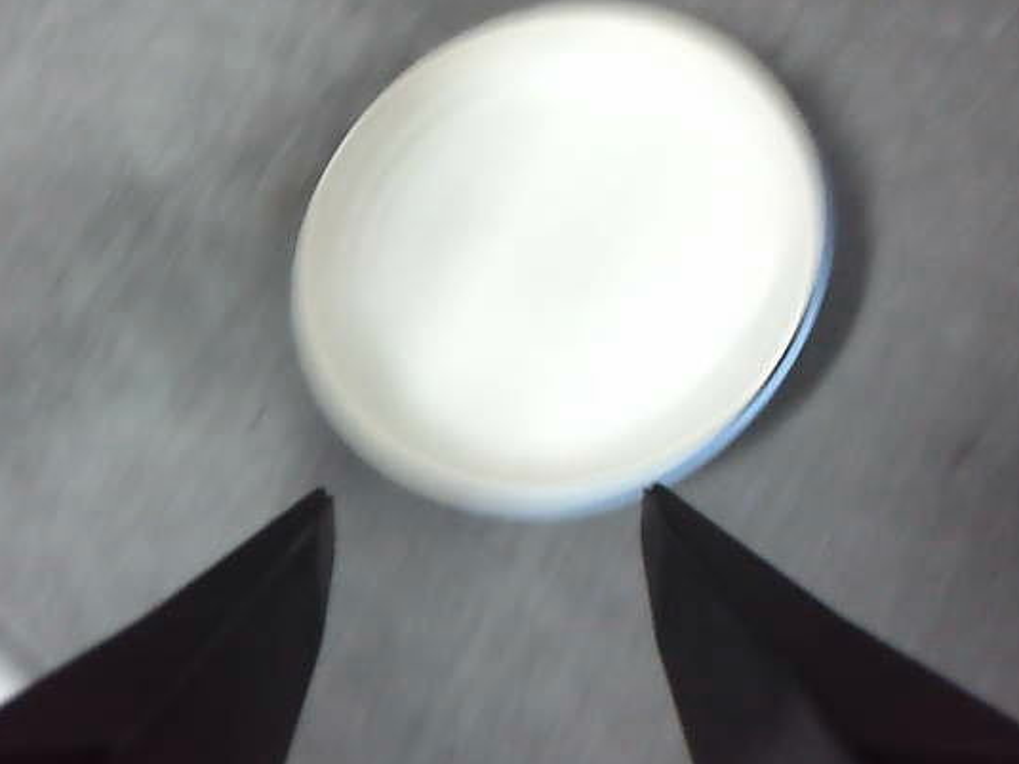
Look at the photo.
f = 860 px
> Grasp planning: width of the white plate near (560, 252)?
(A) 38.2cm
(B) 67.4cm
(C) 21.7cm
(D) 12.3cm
C
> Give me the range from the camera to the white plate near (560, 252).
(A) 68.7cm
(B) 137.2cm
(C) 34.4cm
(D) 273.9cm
C
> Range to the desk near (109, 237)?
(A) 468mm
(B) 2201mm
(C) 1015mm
A
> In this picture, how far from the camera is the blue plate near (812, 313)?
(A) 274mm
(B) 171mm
A
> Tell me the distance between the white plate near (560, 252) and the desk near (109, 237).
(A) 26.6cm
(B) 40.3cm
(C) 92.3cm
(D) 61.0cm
A
